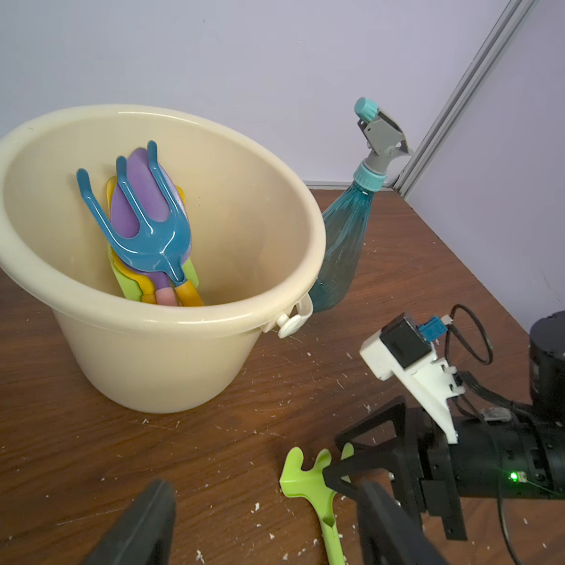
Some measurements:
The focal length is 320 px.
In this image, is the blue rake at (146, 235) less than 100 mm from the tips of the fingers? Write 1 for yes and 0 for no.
0

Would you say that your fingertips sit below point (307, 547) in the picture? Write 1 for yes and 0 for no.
0

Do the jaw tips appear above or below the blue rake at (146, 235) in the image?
below

